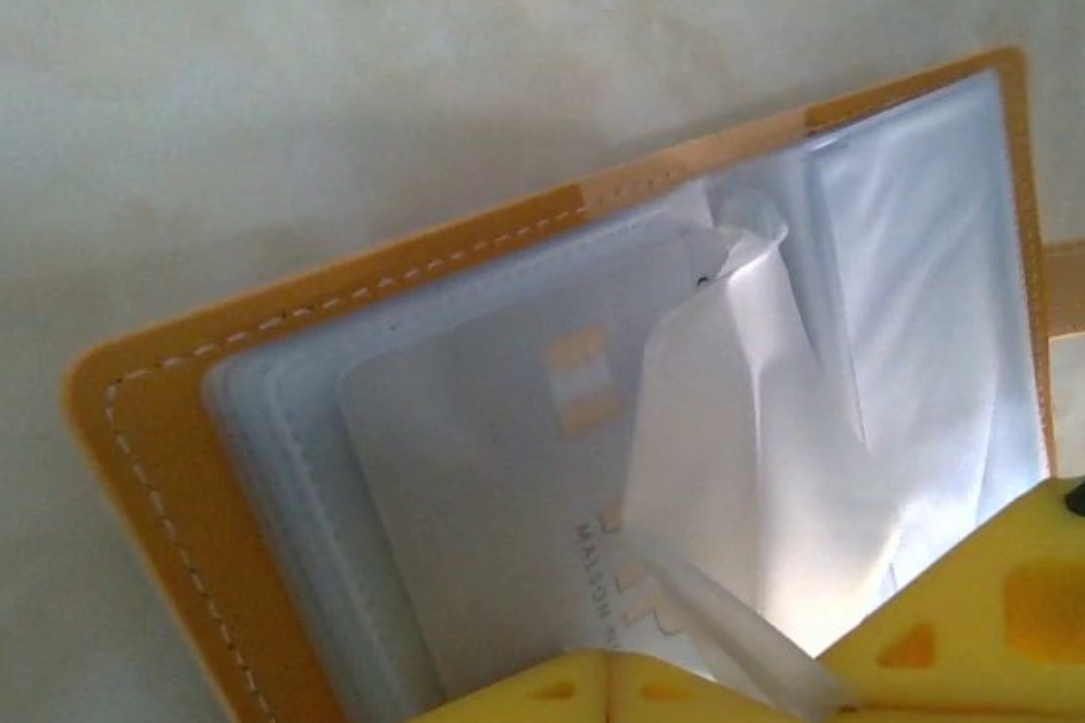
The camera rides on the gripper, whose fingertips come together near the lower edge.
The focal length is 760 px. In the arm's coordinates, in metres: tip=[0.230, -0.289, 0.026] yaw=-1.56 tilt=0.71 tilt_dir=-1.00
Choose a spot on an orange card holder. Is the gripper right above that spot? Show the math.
Orange card holder: pixel (172, 506)
Where the gripper would land: (552, 657)
Offset right in the picture: about -0.046 m
Offset up in the picture: about 0.027 m
Picture right, in the arm's axes = (cos(yaw), sin(yaw)) = (cos(-1.56), sin(-1.56)) = (0.011, -1.000)
Picture up, in the arm's axes = (-sin(yaw), cos(yaw)) = (1.000, 0.011)
Move = offset right * picture right + offset up * picture up = -0.046 * (0.011, -1.000) + 0.027 * (1.000, 0.011) = (0.026, 0.046) m
Target = tip + move = (0.230, -0.289) + (0.026, 0.046) = (0.256, -0.243) m
Length of the move = sqrt(0.026^2 + 0.046^2) = 0.053 m
Lined up (within 0.02 m)? 0.053 >= 0.02, so no
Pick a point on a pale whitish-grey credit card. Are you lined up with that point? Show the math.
Pale whitish-grey credit card: pixel (479, 466)
Where the gripper would land: (552, 657)
Offset right in the picture: about -0.016 m
Offset up in the picture: about 0.029 m
Picture right, in the arm's axes = (cos(yaw), sin(yaw)) = (cos(-1.56), sin(-1.56)) = (0.011, -1.000)
Picture up, in the arm's axes = (-sin(yaw), cos(yaw)) = (1.000, 0.011)
Move = offset right * picture right + offset up * picture up = -0.016 * (0.011, -1.000) + 0.029 * (1.000, 0.011) = (0.029, 0.016) m
Target = tip + move = (0.230, -0.289) + (0.029, 0.016) = (0.259, -0.273) m
Length of the move = sqrt(0.029^2 + 0.016^2) = 0.033 m
Lined up (within 0.02 m)? 0.033 >= 0.02, so no
